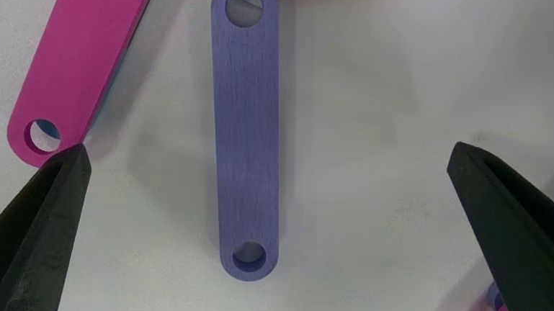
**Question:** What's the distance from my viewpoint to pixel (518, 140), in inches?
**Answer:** Approximately 5.8 inches.

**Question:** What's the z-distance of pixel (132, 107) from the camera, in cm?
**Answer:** 13.3 centimetres, roughly.

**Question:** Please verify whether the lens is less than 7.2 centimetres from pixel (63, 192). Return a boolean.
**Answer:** false

